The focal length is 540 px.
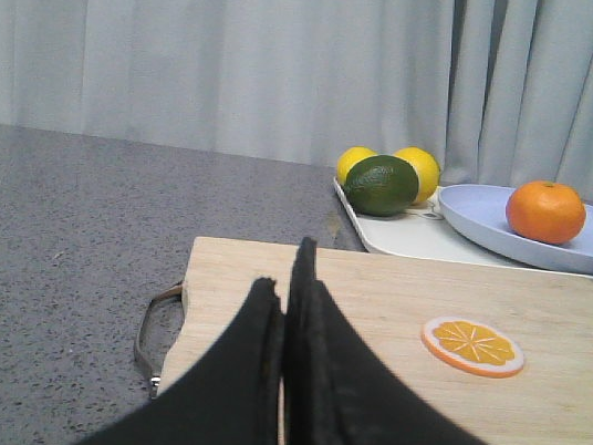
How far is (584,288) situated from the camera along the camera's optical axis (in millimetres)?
442

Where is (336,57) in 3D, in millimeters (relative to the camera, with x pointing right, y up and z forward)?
(56, 230, 743)

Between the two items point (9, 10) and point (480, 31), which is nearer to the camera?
point (9, 10)

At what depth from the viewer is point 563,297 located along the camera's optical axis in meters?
0.419

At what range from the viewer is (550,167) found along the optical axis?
0.833 meters

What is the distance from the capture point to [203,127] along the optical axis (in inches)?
30.02

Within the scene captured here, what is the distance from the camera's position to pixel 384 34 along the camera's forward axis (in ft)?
2.433

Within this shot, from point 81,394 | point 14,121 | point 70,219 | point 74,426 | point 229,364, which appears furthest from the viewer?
point 14,121

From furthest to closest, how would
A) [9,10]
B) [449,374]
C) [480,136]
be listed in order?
[480,136], [9,10], [449,374]

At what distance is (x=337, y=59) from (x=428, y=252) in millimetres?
357

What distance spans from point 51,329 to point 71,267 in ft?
0.267

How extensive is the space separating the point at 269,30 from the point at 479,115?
32.8cm

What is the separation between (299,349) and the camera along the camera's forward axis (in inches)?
4.05

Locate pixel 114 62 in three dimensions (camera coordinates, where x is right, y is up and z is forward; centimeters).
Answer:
(-24.2, 21.3, 71.4)

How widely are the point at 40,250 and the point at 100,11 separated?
416 millimetres

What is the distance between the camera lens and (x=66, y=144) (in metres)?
0.699

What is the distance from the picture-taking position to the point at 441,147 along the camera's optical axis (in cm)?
78.6

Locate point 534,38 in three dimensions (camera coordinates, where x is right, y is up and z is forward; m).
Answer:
(0.341, 0.264, 0.771)

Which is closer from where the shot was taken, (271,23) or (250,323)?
(250,323)

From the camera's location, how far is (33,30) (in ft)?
2.264

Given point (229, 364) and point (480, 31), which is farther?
point (480, 31)

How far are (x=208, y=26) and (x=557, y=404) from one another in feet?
1.998
